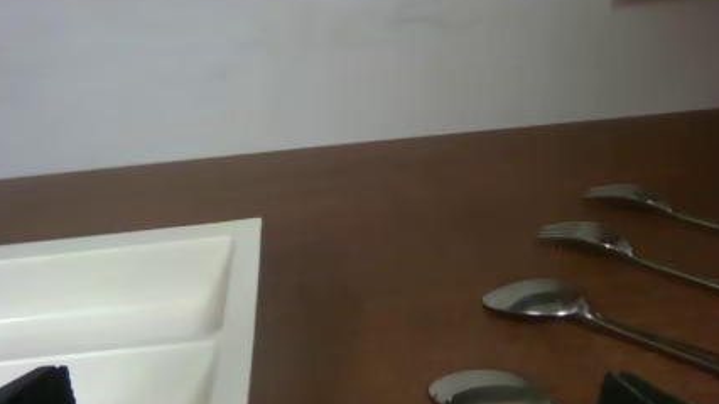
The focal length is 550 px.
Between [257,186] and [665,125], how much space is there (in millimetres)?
456

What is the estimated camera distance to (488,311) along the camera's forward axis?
1.241 feet

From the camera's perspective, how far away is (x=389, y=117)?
2.050 ft

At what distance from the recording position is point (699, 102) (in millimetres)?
659

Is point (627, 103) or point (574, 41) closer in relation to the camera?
point (574, 41)

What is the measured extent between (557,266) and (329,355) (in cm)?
18.6

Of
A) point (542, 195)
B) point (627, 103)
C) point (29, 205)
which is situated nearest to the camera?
point (542, 195)

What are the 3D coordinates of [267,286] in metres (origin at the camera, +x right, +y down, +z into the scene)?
(-0.070, 0.064, 0.413)

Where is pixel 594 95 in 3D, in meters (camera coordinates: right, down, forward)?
(0.270, -0.122, 0.641)

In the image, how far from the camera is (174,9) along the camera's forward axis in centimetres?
54.6

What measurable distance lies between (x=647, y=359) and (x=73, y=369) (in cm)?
33.2

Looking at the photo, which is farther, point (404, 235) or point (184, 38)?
point (184, 38)

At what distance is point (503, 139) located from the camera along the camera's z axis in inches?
24.42

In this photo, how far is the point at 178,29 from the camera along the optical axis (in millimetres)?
556

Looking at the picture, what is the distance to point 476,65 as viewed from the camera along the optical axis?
609 millimetres

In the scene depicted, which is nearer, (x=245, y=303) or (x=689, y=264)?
(x=245, y=303)

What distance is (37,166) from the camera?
60.6cm

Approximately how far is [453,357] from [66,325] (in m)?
0.27

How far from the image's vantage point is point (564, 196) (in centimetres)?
50.5

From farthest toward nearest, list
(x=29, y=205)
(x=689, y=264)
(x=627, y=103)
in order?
(x=627, y=103), (x=29, y=205), (x=689, y=264)

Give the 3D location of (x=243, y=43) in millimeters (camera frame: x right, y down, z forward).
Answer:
(-122, -167, 570)

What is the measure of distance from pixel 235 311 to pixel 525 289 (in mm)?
202

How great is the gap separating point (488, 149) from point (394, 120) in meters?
0.11
